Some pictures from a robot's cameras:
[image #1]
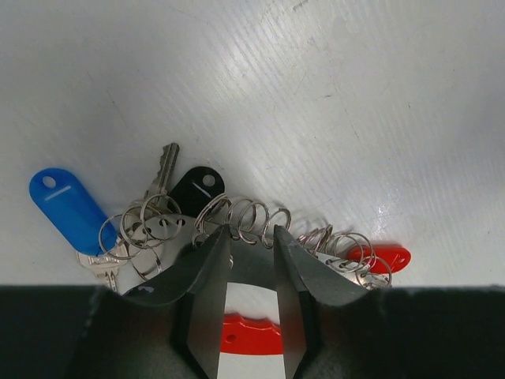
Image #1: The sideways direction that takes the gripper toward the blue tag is left.
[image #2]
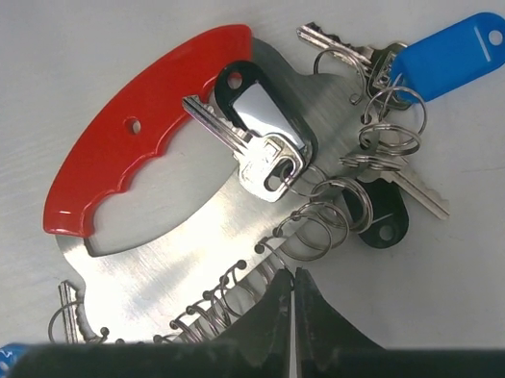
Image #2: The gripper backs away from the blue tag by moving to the left.
